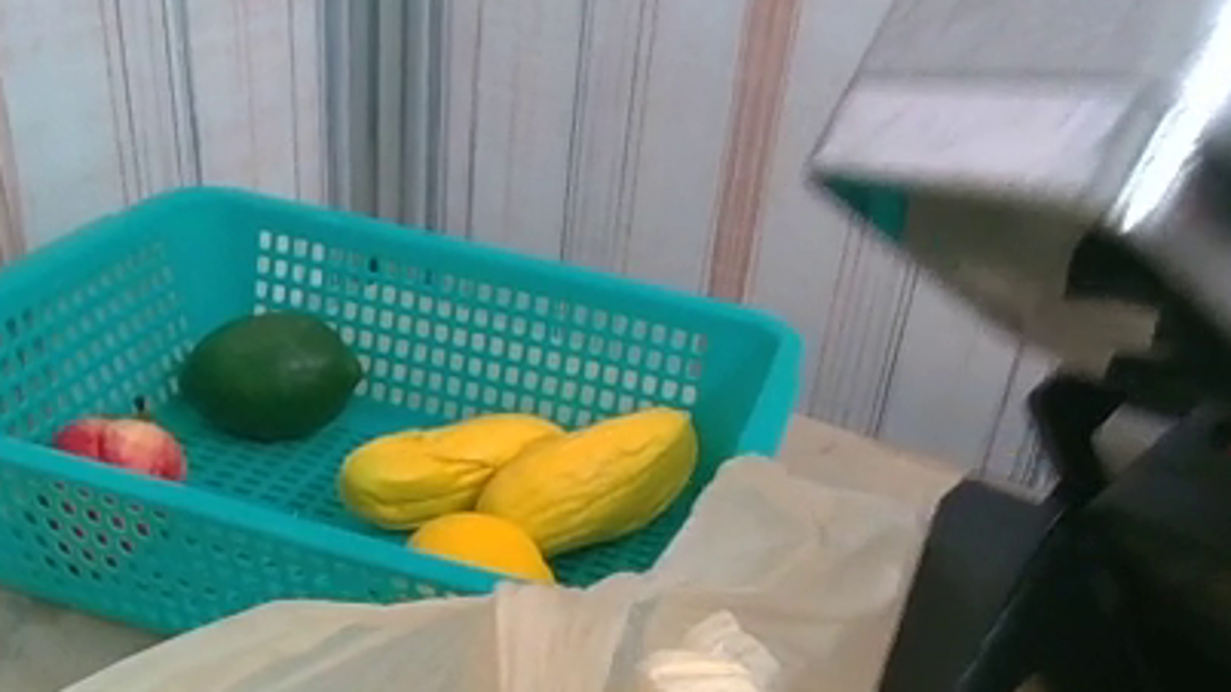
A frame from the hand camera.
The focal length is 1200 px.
Imagine someone sliding the teal basket near [463, 329] over to the dark green fruit near [274, 375]. Right or left, in the image?
A: left
B: right
A
The teal basket near [463, 329] stays put; if you carried the small red fruit near [133, 442] there, would you move it right or left across the image?
A: right
B: left
A
Moving the small red fruit near [133, 442] toward the yellow fruit near [586, 488]: is that a move to the left or to the right in this view?
A: right
B: left
A
In image coordinates, must the teal basket near [463, 329] move up or down to reach the yellow fruit near [586, 488]?
A: down
B: up
A
So the gripper opens to 19 centimetres. Is the dark green fruit near [274, 375] too wide for it?
A: No
B: Yes
A
Starting at the yellow fruit near [586, 488] in the picture, would you move down or up to reach the dark green fruit near [274, 375]?
A: down
B: up
B
Should the small red fruit near [133, 442] go down or up in the frame in order to reach the teal basket near [463, 329]?
A: up
B: down
A
